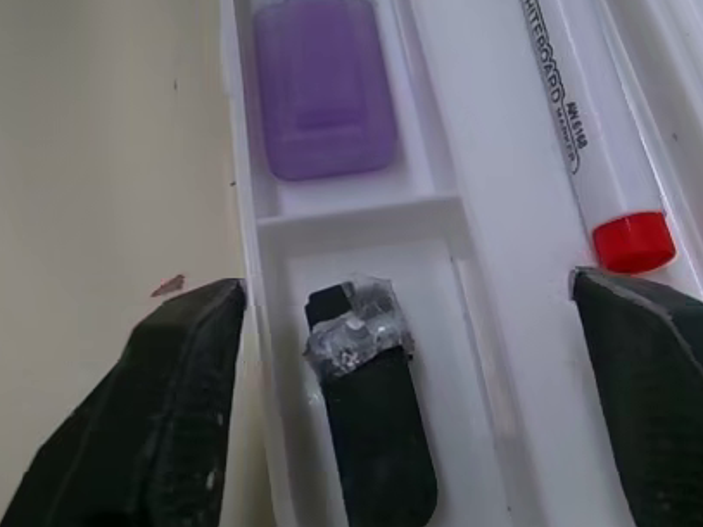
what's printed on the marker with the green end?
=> its end is red, not green; it says whiteboard marker
How do the spot near 315,16 and pixel 144,360 compare, which is closer to the camera? Use a full sentence.
=> Comparing the spot near 315,16 with pixel 144,360, the nearer to the camera is pixel 144,360.
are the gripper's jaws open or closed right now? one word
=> open
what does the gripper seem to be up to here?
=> picking up or placing an item in the white tray
Quick check: how far is the spot near 315,16 from the red marker near 565,50? In centimetres, please. A rough figure will do. Use a full sentence.
=> The spot near 315,16 and the red marker near 565,50 are 5 centimetres apart.
